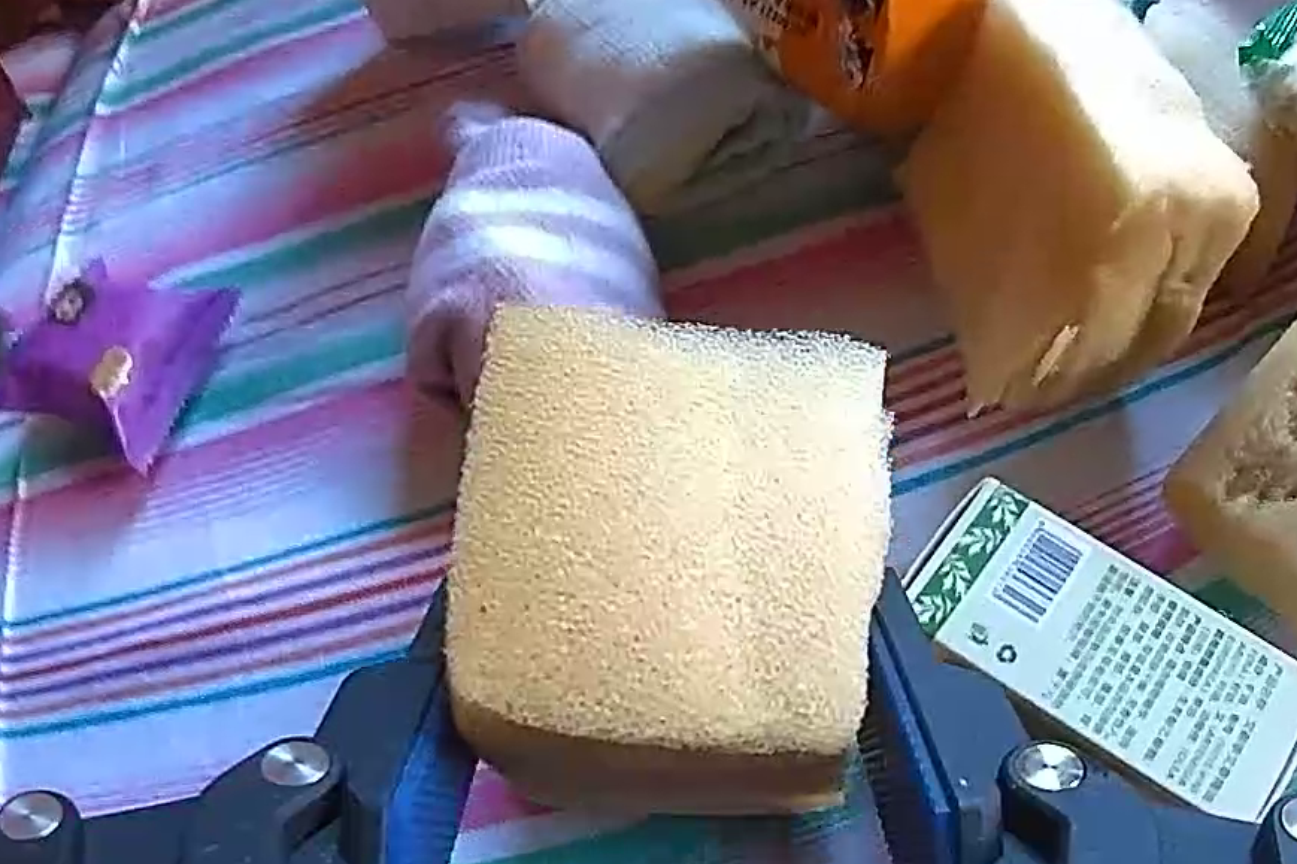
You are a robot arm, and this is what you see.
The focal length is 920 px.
Question: In a horizontally flipped copy of this photo, is the purple candy packet seen at (112,355) to the left or right of the yellow sponge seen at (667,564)?
Answer: right

Question: Suppose the image were accidentally flipped horizontally. Would the purple candy packet seen at (112,355) then show up to the left or right of the yellow sponge?
Answer: right

